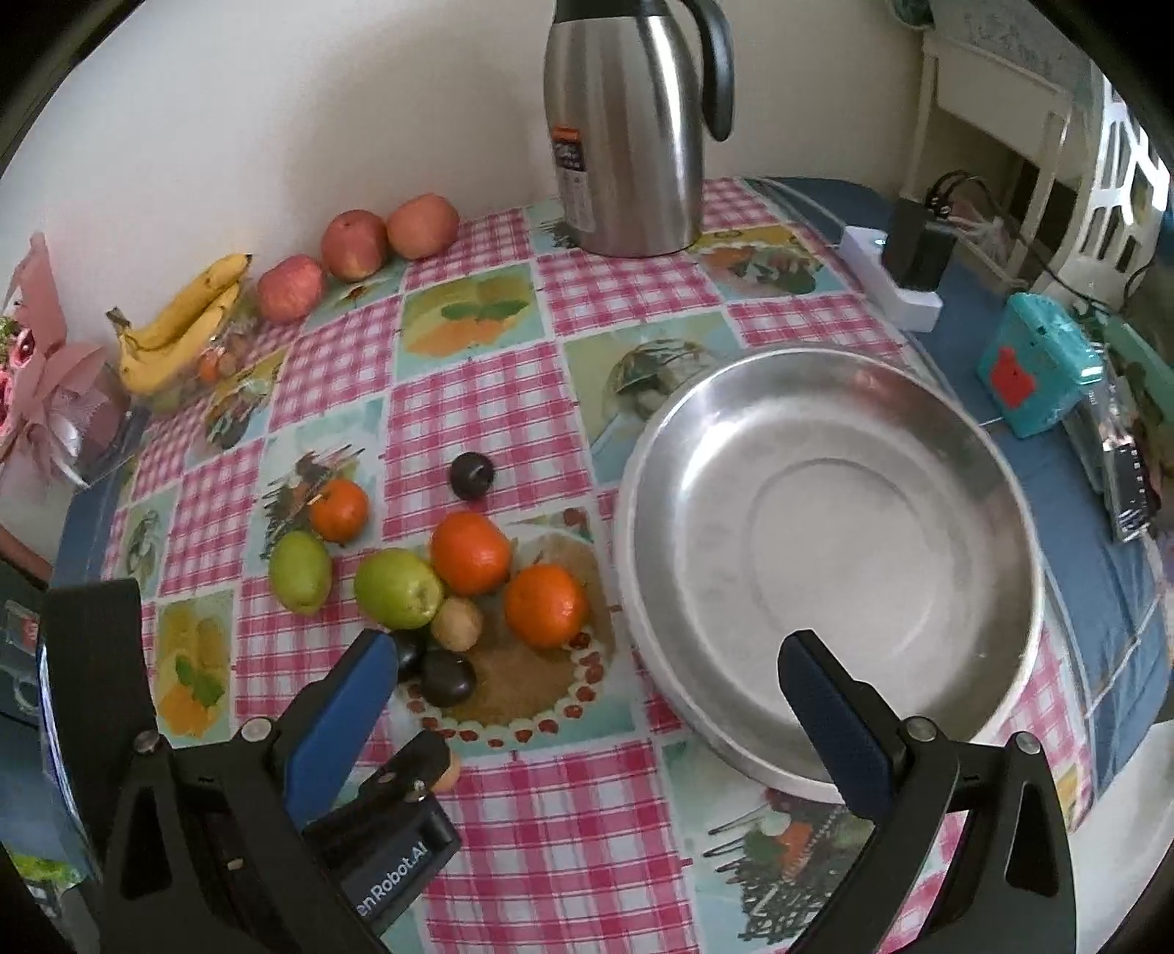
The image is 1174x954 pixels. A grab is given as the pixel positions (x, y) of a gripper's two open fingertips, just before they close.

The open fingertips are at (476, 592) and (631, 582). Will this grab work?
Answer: No

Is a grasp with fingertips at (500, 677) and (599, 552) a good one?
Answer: No

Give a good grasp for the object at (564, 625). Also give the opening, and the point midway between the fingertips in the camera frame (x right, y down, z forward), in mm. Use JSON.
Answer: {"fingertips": [[510, 658], [589, 571]], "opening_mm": 54, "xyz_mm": [-16, 50, 201]}

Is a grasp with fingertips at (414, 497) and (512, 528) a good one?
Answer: No

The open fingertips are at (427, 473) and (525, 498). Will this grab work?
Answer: Yes

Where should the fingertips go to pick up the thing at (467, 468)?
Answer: [[441, 506], [511, 458]]

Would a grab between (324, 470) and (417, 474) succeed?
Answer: No

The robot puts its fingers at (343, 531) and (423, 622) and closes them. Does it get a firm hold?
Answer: No

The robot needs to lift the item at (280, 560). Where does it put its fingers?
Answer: [[305, 516], [397, 530]]

